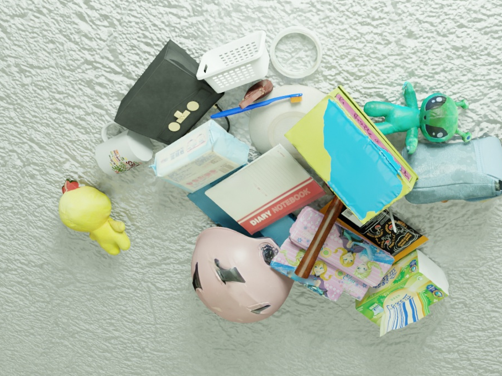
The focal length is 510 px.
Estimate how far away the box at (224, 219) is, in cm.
113.0
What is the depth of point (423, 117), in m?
0.879
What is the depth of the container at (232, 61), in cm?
89.8
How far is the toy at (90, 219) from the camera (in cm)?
116.8
